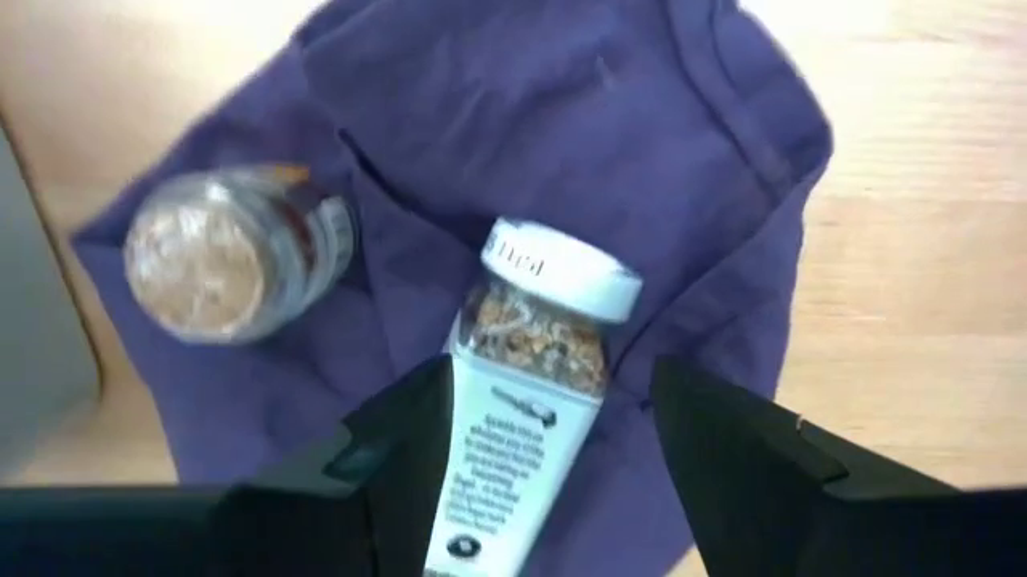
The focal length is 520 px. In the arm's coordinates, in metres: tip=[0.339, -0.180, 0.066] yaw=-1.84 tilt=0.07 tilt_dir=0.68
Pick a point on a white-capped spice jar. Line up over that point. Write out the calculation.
White-capped spice jar: pixel (530, 377)
Going straight down, the gripper lands at: (560, 332)
Error right in the image ≈ -0.007 m
Error up in the image ≈ -0.011 m
Image right, in the arm's axes = (cos(yaw), sin(yaw)) = (cos(-1.84), sin(-1.84)) = (-0.266, -0.964)
Image up, in the arm's axes = (-sin(yaw), cos(yaw)) = (0.964, -0.266)
Move = error right × image right + error up × image up = -0.007 × (-0.266, -0.964) + (-0.011) × (0.964, -0.266) = (-0.009, 0.010) m
New position = tip + move = (0.339, -0.180) + (-0.009, 0.010) = (0.330, -0.170) m
Distance to move = √((-0.009)² + 0.010²) = 0.013 m
Lined up already (within 0.02 m)? 0.013 < 0.02, so yes
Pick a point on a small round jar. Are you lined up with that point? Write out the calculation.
Small round jar: pixel (223, 257)
Going straight down, the gripper lands at: (560, 332)
Error right in the image ≈ -0.074 m
Error up in the image ≈ 0.022 m
Image right, in the arm's axes = (cos(yaw), sin(yaw)) = (cos(-1.84), sin(-1.84)) = (-0.266, -0.964)
Image up, in the arm's axes = (-sin(yaw), cos(yaw)) = (0.964, -0.266)
Move = error right × image right + error up × image up = -0.074 × (-0.266, -0.964) + 0.022 × (0.964, -0.266) = (0.041, 0.065) m
New position = tip + move = (0.339, -0.180) + (0.041, 0.065) = (0.380, -0.115) m
Distance to move = √(0.041² + 0.065²) = 0.077 m
Lined up (within 0.02 m)? 0.077 ≥ 0.02, so no
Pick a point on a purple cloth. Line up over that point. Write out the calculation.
Purple cloth: pixel (642, 145)
Going straight down, the gripper lands at: (560, 332)
Error right in the image ≈ 0.024 m
Error up in the image ≈ 0.044 m
Image right, in the arm's axes = (cos(yaw), sin(yaw)) = (cos(-1.84), sin(-1.84)) = (-0.266, -0.964)
Image up, in the arm's axes = (-sin(yaw), cos(yaw)) = (0.964, -0.266)
Move = error right × image right + error up × image up = 0.024 × (-0.266, -0.964) + 0.044 × (0.964, -0.266) = (0.036, -0.035) m
New position = tip + move = (0.339, -0.180) + (0.036, -0.035) = (0.375, -0.215) m
Distance to move = √(0.036² + (-0.035)²) = 0.050 m
Lined up already (within 0.02 m)? 0.050 ≥ 0.02, so no
